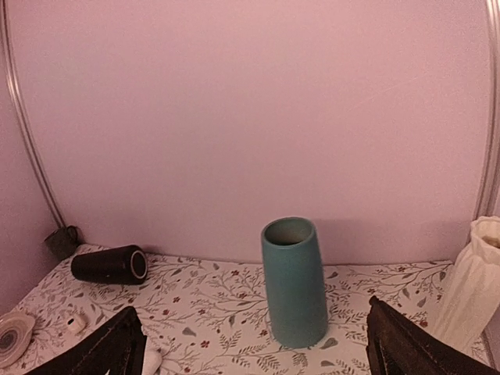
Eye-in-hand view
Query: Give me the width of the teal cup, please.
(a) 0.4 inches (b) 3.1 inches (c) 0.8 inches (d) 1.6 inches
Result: (b) 3.1 inches
